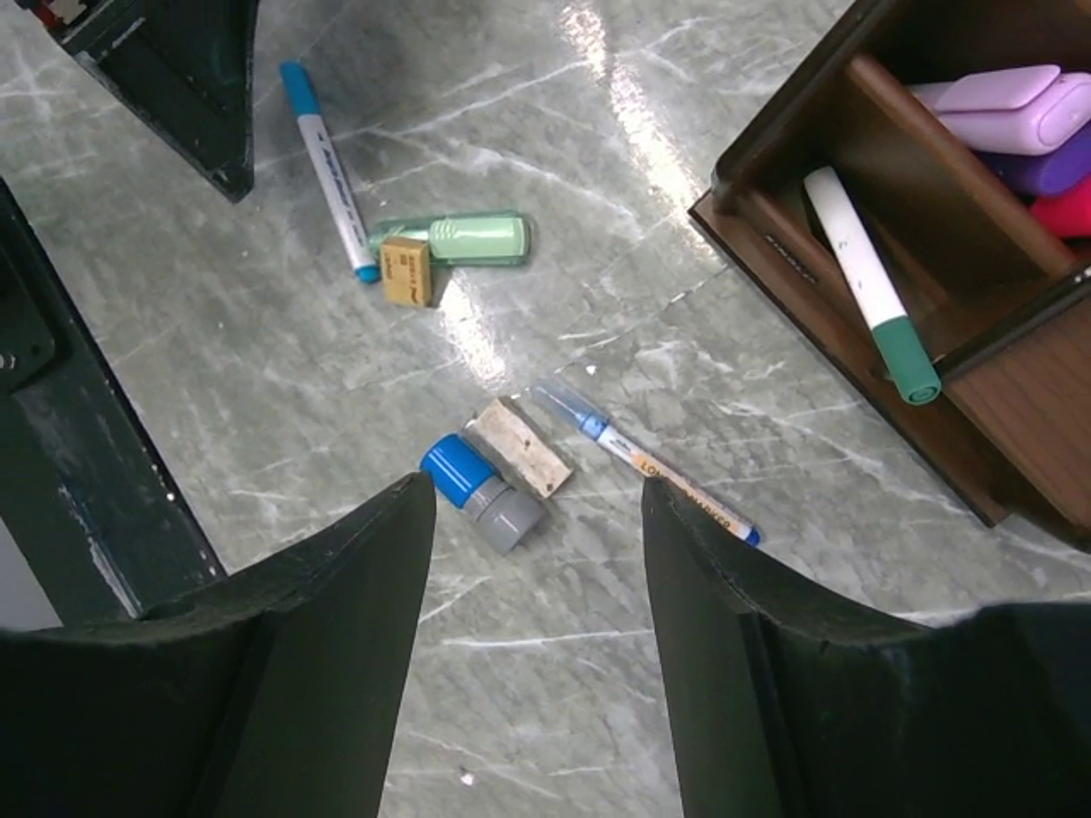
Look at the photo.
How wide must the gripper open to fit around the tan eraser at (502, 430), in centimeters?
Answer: 2.1 cm
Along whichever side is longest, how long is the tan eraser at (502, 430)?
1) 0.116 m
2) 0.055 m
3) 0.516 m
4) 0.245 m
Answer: 2) 0.055 m
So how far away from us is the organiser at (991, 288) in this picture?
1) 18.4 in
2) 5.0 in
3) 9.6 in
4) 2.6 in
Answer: 3) 9.6 in
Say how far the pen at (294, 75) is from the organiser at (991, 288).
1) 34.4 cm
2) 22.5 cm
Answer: 1) 34.4 cm
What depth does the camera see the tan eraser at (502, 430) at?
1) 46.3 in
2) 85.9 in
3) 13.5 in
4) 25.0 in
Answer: 3) 13.5 in
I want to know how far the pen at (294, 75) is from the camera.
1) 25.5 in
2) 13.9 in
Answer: 2) 13.9 in
